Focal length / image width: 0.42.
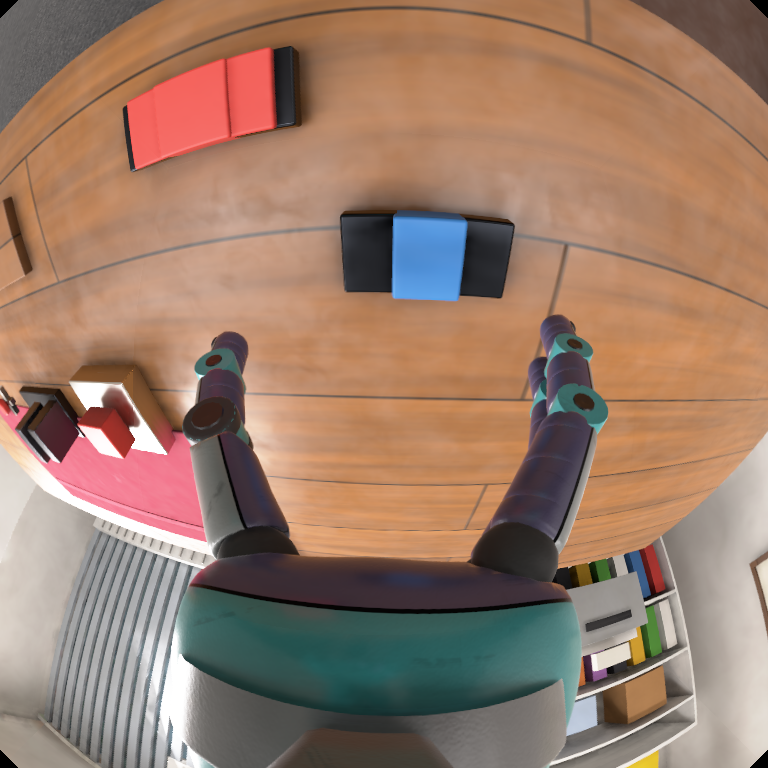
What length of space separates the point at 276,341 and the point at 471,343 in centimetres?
14.7

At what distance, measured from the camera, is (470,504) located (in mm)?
389

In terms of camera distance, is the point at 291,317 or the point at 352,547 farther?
the point at 352,547

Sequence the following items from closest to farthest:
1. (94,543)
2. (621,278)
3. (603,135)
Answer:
(603,135) → (621,278) → (94,543)

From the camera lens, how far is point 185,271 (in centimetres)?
19.4

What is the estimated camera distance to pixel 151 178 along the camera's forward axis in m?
0.14

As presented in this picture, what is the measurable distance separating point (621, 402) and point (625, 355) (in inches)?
2.49

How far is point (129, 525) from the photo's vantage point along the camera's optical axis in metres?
0.67

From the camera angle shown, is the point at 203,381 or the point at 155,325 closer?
the point at 203,381

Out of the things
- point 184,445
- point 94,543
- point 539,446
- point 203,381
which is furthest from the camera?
point 94,543

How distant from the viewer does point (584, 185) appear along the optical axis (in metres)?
0.14

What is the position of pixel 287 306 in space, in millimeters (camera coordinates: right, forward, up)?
(-68, 214, 55)

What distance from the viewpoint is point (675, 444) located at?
0.31 meters

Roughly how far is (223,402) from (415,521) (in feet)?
1.33

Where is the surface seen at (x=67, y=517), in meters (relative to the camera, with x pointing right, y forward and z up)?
(-2.747, 1.614, -1.159)

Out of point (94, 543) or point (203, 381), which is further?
point (94, 543)

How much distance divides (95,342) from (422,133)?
13.86 inches

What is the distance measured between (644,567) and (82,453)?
258.1cm

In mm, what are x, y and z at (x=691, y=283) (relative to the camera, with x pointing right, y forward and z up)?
(256, 169, 84)

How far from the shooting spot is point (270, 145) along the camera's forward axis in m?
0.14

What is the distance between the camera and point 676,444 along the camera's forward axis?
1.006ft

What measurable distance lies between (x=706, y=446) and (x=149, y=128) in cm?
72.4

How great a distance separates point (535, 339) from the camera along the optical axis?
0.22 metres
